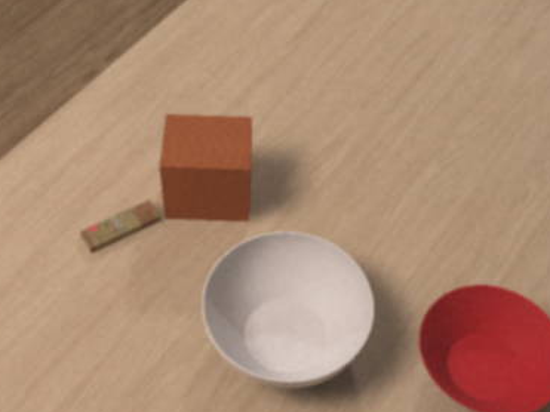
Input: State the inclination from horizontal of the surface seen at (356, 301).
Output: 62 deg.
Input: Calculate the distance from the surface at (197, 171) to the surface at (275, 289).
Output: 125 millimetres.
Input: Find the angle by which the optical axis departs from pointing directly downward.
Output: 36 deg.
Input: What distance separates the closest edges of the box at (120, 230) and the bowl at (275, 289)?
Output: 106 millimetres.
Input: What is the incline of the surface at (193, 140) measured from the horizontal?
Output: 0 deg.
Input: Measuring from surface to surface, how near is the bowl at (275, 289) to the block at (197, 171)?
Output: 56 millimetres.
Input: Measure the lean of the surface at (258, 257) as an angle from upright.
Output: 26 deg.
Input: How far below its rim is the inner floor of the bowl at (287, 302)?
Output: 54 millimetres.
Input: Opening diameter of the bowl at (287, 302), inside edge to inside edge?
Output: 137 millimetres.
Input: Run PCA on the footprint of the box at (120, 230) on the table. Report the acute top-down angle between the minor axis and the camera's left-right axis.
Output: 56 deg.
